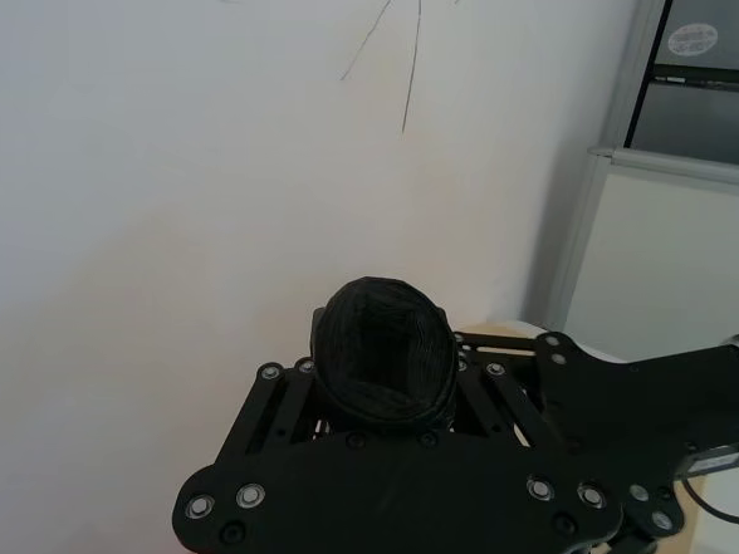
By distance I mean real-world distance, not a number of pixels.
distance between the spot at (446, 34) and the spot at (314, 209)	0.186 m
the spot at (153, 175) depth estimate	0.223 m
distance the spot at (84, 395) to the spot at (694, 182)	0.837 m
